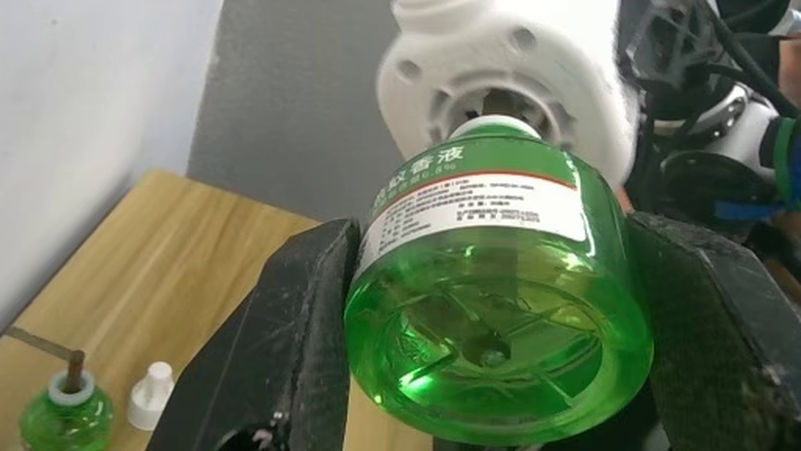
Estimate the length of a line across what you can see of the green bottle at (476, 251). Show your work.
True size ≈ 4.7 cm
Opposite edges: (450, 140), (522, 443)
Apparent size = √((522 − 450)² + (443 − 140)²) = 311 px
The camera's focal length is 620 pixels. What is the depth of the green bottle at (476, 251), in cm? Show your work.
Depth = focal length × true size ÷ apparent size = 620 × 4.7 ÷ 311 = 9.4 cm
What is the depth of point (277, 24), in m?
0.709
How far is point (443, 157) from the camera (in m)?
0.092
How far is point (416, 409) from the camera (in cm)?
9.5
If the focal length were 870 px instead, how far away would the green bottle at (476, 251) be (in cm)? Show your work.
Depth = focal length × true size ÷ apparent size = 870 × 4.7 ÷ 311 = 13.1 cm
